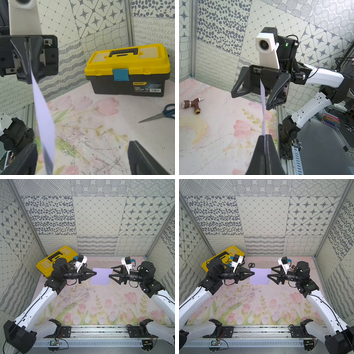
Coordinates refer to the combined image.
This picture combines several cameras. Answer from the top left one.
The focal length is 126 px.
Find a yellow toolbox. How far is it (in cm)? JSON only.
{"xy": [127, 70], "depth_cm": 52.9}
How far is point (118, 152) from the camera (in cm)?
43.2
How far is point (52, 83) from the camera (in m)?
0.81
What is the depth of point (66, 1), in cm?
65.4
